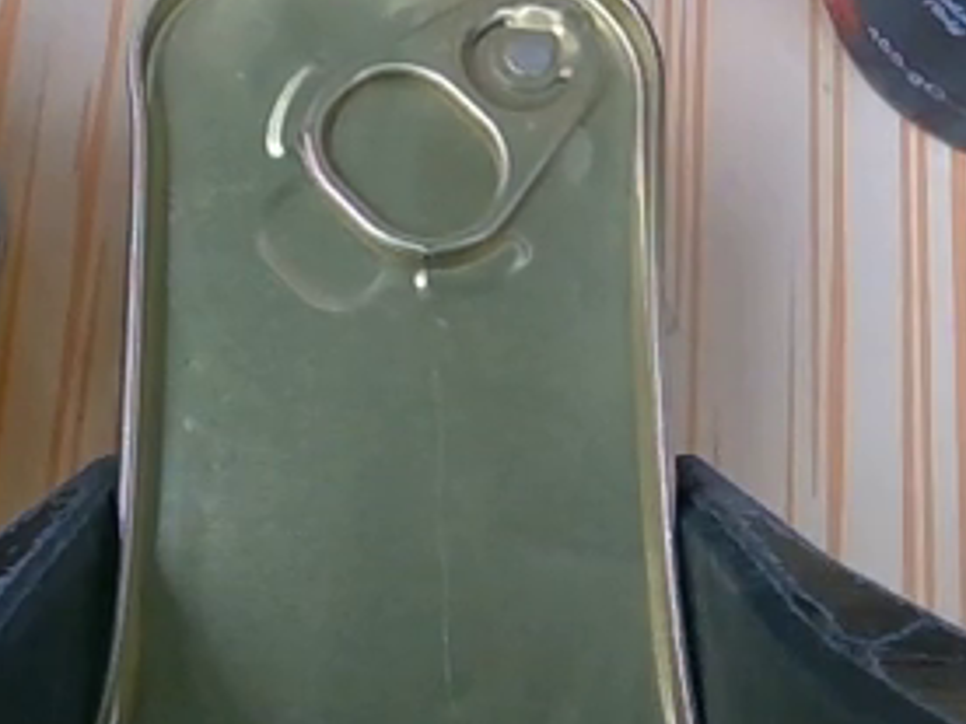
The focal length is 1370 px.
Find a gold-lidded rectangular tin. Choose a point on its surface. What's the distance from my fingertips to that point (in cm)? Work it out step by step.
Where the fingertips would meet: at (395, 501), depth ≈ 14.9 cm
Gold-lidded rectangular tin: at (400, 708), depth ≈ 12.4 cm
Ahead = object depth − fingertip depth = 12.4 − 14.9 = -2.5 cm
Right of the fingertips ≈ 0.1 cm
Down from the fingertips ≈ 1.6 cm
Straight-line distance = √(ahead² + right² + down²) = √((-2.5)² + 0.1² + 1.6²) = 3.0 cm
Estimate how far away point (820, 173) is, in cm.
19.4
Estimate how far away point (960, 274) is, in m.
0.191
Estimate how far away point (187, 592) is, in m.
0.127
